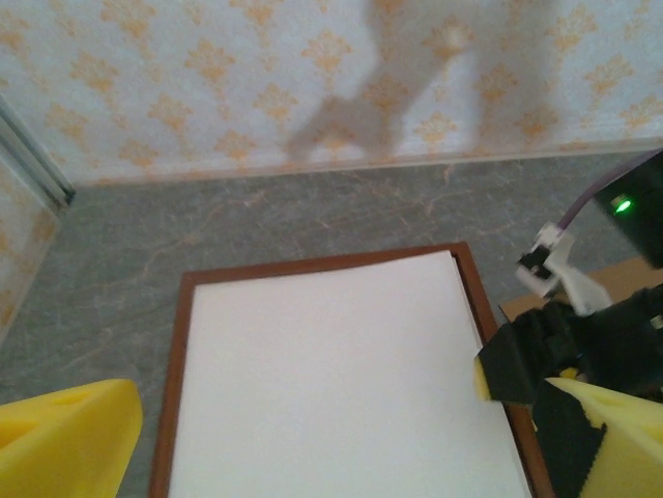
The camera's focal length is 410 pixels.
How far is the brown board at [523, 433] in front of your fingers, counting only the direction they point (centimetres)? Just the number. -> 18.4
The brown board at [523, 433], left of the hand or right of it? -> right
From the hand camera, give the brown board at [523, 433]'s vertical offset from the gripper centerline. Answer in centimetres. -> down by 22.8
